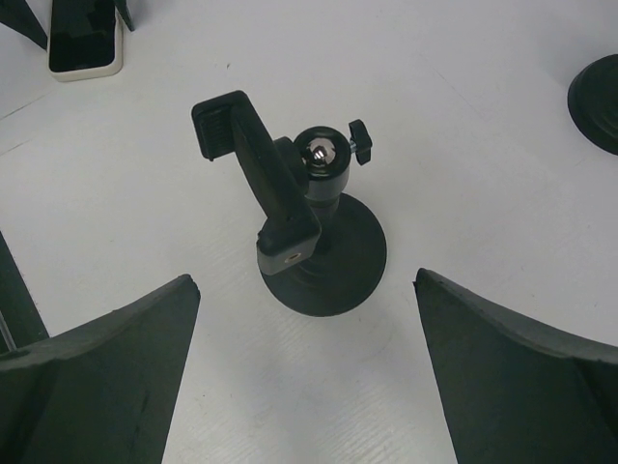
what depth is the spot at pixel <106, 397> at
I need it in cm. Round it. about 8cm
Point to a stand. <309, 221>
